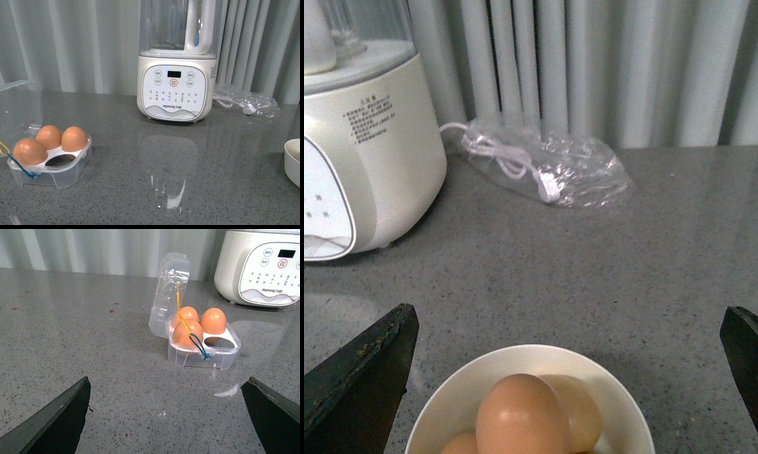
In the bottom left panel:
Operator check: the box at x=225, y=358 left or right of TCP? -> Right
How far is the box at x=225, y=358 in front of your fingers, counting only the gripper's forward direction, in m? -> Roughly 0.141 meters
